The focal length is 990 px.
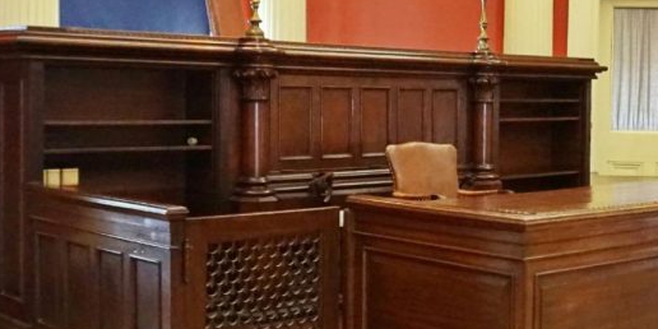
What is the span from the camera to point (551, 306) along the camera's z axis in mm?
3602

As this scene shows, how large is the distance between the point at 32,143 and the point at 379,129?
2223mm

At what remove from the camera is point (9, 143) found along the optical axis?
16.0 feet

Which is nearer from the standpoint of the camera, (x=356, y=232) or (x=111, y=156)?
(x=356, y=232)

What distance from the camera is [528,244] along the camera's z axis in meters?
3.48

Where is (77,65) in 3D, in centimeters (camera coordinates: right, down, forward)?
(-120, -49, 497)

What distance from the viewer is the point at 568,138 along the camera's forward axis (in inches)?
293

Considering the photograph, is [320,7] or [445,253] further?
[320,7]

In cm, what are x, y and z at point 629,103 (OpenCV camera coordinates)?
(290, -57, 927)

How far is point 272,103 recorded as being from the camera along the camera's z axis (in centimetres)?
566

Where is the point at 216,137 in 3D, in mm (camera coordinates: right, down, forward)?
(-607, -155, 5558)

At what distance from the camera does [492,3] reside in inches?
361

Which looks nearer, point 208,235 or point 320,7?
point 208,235

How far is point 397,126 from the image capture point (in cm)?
630

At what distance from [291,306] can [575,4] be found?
593 cm

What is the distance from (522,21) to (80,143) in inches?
191

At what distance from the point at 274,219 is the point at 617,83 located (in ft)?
20.2

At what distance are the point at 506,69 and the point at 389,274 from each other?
10.0 feet

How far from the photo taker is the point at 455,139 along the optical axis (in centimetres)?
658

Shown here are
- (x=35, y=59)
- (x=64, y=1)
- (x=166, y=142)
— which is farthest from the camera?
(x=64, y=1)

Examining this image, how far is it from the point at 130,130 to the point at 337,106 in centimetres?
121

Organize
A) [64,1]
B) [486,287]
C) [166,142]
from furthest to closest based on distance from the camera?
[64,1] → [166,142] → [486,287]

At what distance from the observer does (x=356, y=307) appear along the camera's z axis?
4.17m
